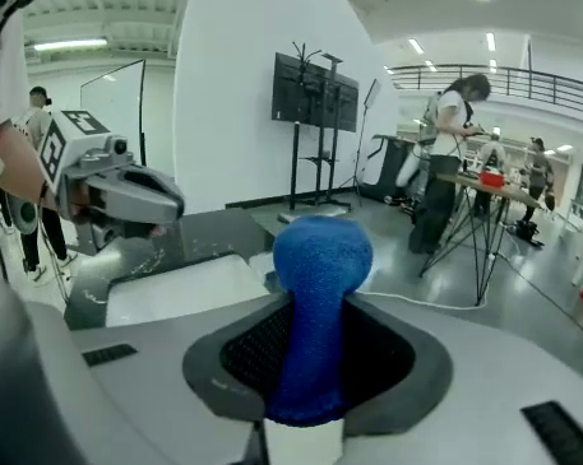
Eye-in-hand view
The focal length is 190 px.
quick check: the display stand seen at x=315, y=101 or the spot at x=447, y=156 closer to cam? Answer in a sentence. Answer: The spot at x=447, y=156 is in front.
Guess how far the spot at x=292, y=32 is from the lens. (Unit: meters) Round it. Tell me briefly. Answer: Around 1.4 m.
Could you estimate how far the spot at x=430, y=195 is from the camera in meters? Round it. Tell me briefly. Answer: Depth: 1.3 m.
